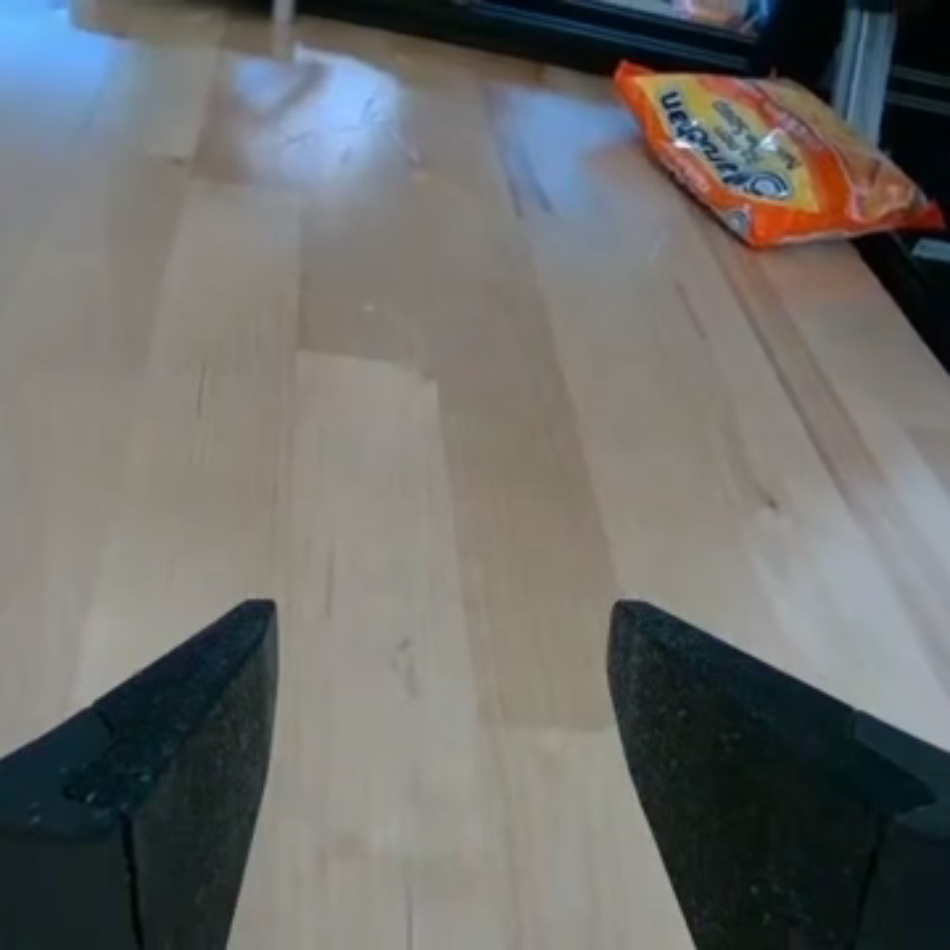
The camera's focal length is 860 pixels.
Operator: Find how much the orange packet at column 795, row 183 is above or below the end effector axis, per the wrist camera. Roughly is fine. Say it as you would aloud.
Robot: Fifty-two millimetres up
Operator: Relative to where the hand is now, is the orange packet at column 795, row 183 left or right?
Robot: Right
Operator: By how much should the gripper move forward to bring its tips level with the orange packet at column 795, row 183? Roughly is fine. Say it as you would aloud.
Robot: Three hundred forty-one millimetres
